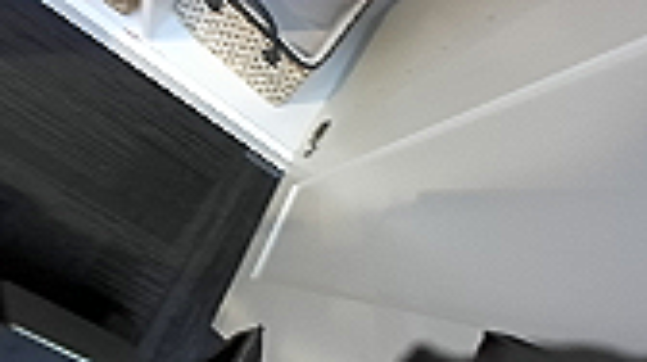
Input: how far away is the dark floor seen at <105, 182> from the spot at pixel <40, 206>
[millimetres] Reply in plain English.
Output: That's roughly 111 millimeters.
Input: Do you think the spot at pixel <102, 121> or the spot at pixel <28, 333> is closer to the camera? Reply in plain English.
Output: Going with the spot at pixel <28, 333>.
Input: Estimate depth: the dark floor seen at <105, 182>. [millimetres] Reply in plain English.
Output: About 660 millimeters.
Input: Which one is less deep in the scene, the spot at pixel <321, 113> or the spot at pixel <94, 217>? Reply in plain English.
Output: Closer: the spot at pixel <94, 217>
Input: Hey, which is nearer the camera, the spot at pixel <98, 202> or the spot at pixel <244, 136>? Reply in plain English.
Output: The closer one is the spot at pixel <98, 202>.
